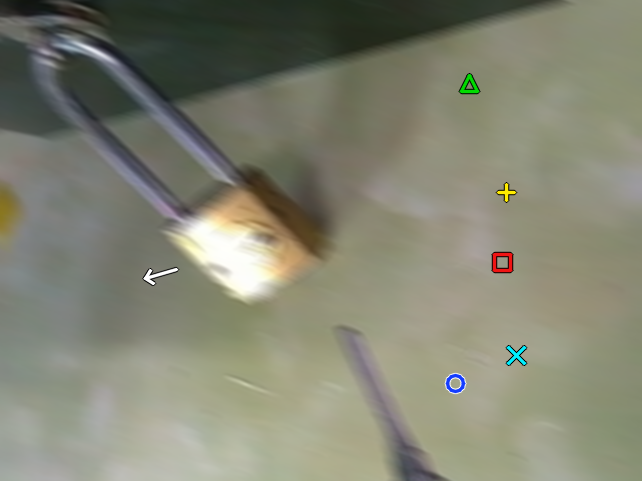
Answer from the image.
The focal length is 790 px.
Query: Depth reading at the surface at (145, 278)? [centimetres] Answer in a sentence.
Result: Its depth is about 24.4 cm.
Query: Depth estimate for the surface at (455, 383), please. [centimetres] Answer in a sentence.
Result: I'd say 16.3 cm.
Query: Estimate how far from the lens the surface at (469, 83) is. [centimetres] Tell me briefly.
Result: Roughly 16.7 cm from the viewpoint.
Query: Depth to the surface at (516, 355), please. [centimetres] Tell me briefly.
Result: Estimated at 15.3 cm.
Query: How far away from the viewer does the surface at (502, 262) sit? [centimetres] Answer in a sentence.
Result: I'd say 15.8 cm.
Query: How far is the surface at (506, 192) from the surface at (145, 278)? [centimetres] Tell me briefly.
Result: Approximately 12.6 cm.
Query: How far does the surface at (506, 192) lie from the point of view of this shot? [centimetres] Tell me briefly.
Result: 15.9 cm, roughly.
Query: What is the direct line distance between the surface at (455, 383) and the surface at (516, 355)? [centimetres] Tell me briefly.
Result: 1.6 cm or so.
